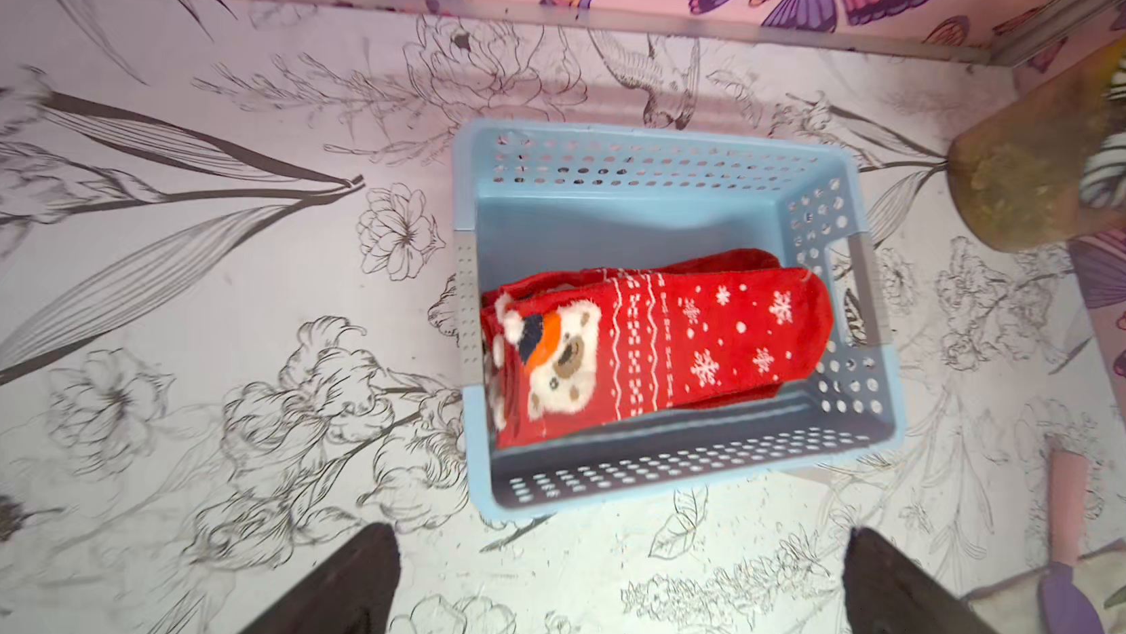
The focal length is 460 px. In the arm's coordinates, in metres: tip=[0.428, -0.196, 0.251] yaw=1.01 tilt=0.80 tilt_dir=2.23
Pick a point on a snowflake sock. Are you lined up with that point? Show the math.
Snowflake sock: at (633, 343)
Going straight down, the gripper lands at: (510, 467)
Offset right in the image ≈ 0.062 m
Offset up in the image ≈ 0.069 m
Image right, in the arm's axes = (cos(yaw), sin(yaw)) = (cos(1.01), sin(1.01)) = (0.532, 0.847)
Image up, in the arm's axes = (-sin(yaw), cos(yaw)) = (-0.847, 0.532)
Move = offset right × image right + offset up × image up = 0.062 × (0.532, 0.847) + 0.069 × (-0.847, 0.532) = (-0.025, 0.089) m
Target = tip + move = (0.428, -0.196) + (-0.025, 0.089) = (0.403, -0.107) m
Distance to move = √((-0.025)² + 0.089²) = 0.092 m
Lined up (within 0.02 m)? 0.092 ≥ 0.02, so no
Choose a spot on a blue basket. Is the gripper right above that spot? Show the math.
Blue basket: at (570, 195)
Going straight down, the gripper lands at: (510, 467)
Offset right in the image ≈ 0.033 m
Offset up in the image ≈ 0.186 m
Image right, in the arm's axes = (cos(yaw), sin(yaw)) = (cos(1.01), sin(1.01)) = (0.532, 0.847)
Image up, in the arm's axes = (-sin(yaw), cos(yaw)) = (-0.847, 0.532)
Move = offset right × image right + offset up × image up = 0.033 × (0.532, 0.847) + 0.186 × (-0.847, 0.532) = (-0.140, 0.127) m
Target = tip + move = (0.428, -0.196) + (-0.140, 0.127) = (0.288, -0.069) m
Distance to move = √((-0.140)² + 0.127²) = 0.189 m
Lined up (within 0.02 m)? 0.189 ≥ 0.02, so no
